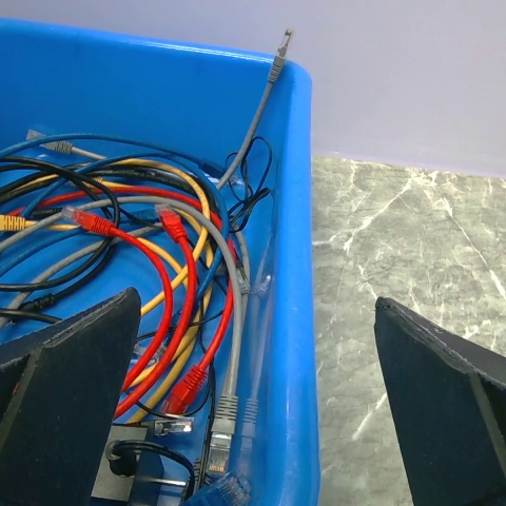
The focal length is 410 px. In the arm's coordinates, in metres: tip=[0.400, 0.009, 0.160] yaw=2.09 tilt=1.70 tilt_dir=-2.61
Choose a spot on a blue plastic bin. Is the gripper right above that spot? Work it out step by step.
Blue plastic bin: pixel (14, 76)
Spot straight below the gripper: (236, 441)
Gap right in the image ≈ -0.228 m
Gap up in the image ≈ 0.282 m
Image right, in the arm's axes = (cos(yaw), sin(yaw)) = (cos(2.09), sin(2.09)) = (-0.496, 0.868)
Image up, in the arm's axes = (-sin(yaw), cos(yaw)) = (-0.868, -0.496)
Move = gap right · image right + gap up · image up = -0.228 · (-0.496, 0.868) + 0.282 · (-0.868, -0.496) = (-0.132, -0.338) m
Goal = tip + move = (0.400, 0.009) + (-0.132, -0.338) = (0.268, -0.329) m
Distance to move = √((-0.132)² + (-0.338)²) = 0.363 m
Lined up (within 0.02 m)? 0.363 ≥ 0.02, so no
